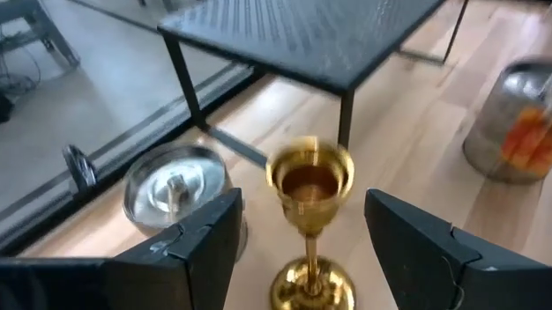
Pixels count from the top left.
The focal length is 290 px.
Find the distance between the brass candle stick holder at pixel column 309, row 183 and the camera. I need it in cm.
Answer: 10.7 cm.
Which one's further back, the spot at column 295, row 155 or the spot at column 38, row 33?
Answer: The spot at column 38, row 33.
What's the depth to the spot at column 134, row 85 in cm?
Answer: 212.5 cm.
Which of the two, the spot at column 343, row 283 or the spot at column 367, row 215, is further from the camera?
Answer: The spot at column 343, row 283.
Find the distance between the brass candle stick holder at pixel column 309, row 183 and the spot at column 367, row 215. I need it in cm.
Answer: 2.4 cm.
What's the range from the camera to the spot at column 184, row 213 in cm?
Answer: 17.7 cm.
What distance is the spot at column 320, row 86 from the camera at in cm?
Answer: 18.4 cm.
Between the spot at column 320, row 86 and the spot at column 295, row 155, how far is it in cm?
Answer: 9.3 cm.
